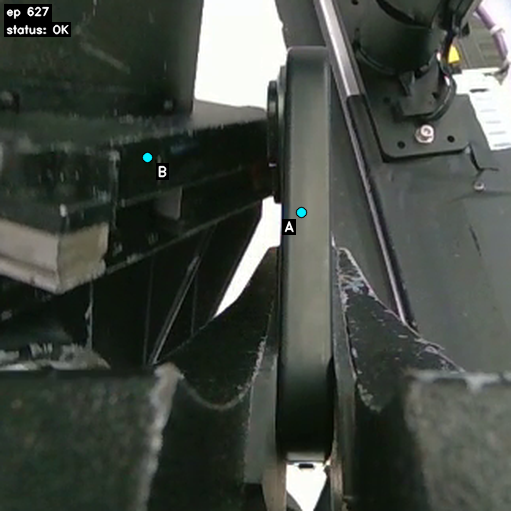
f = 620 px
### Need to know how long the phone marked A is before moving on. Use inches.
roughly 2.9 in

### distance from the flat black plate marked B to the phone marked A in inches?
roughly 1.1 in

